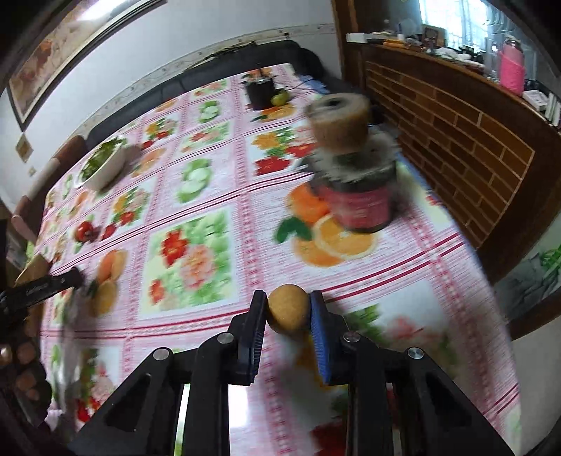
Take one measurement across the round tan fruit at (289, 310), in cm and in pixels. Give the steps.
Real size ≈ 2.6 cm
Endpoints: (286, 284), (292, 333)
Size in pixels = √((292 − 286)² + (333 − 284)²) = 49 px
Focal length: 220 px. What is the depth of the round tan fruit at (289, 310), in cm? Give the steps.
Distance from the camera = focal length × real size ÷ size in pixels = 220 × 2.6 ÷ 49 = 11.7 cm
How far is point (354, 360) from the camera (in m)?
0.068
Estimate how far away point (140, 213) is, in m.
0.231
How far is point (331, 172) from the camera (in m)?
0.117
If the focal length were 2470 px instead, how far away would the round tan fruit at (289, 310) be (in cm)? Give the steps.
Distance from the camera = focal length × real size ÷ size in pixels = 2470 × 2.6 ÷ 49 = 131.1 cm
